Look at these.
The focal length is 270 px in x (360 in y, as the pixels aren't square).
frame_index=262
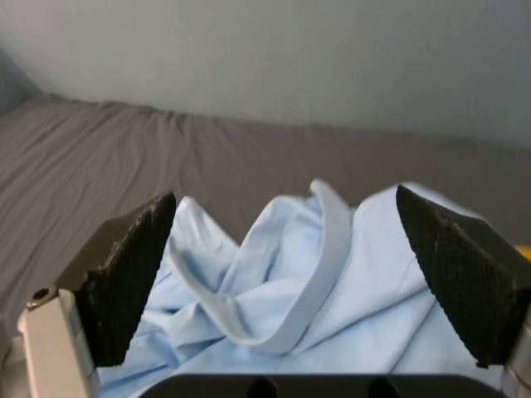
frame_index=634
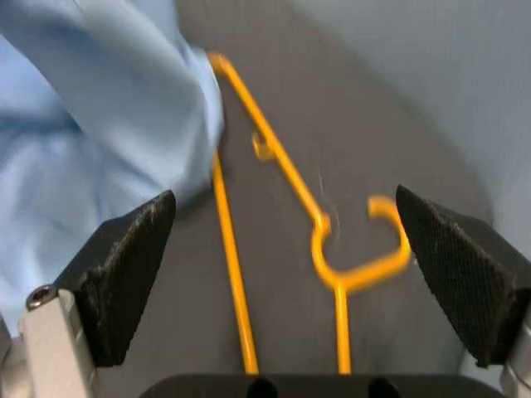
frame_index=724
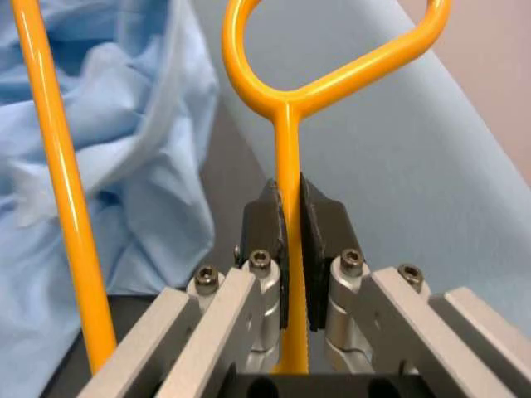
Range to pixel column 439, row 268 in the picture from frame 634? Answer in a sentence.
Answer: Seen from the camera, pixel column 439, row 268 in the picture from frame 634 lies at a depth of 9.4 cm.
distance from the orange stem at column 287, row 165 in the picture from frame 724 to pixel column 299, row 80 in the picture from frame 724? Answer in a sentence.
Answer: The direct distance between the orange stem at column 287, row 165 in the picture from frame 724 and pixel column 299, row 80 in the picture from frame 724 works out to 33.3 cm.
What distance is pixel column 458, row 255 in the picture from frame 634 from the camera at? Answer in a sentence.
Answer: Pixel column 458, row 255 in the picture from frame 634 lies at roughly 8.6 cm from the camera.
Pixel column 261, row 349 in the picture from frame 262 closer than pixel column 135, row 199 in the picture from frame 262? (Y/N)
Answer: Y
